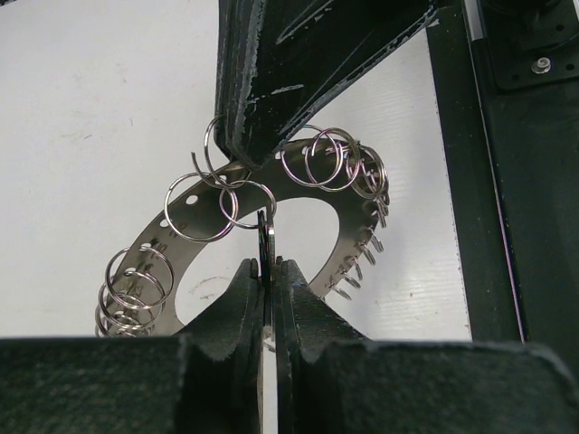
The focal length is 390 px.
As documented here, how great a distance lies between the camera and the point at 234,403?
0.174 ft

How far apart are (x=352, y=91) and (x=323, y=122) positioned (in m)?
0.042

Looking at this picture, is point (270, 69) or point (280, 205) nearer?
point (270, 69)

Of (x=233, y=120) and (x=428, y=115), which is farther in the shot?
(x=428, y=115)

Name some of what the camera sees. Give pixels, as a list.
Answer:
- keyring (166, 201)

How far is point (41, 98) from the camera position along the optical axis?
550 millimetres

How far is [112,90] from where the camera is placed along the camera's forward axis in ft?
1.658

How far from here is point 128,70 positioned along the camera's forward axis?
50.7cm

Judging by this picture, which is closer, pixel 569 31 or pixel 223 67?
pixel 223 67

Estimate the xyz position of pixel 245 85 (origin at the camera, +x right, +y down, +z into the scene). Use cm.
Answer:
(-1.3, -3.7, 11.2)

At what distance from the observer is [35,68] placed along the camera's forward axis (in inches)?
22.51

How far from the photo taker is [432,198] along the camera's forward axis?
0.341m

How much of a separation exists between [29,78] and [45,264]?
0.986 ft

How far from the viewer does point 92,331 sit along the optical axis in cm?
41.5

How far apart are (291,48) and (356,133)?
0.887 ft

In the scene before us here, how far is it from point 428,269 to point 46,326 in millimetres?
417

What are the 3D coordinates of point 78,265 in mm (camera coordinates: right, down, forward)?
(-246, 56, 447)

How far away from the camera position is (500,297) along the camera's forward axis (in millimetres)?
308
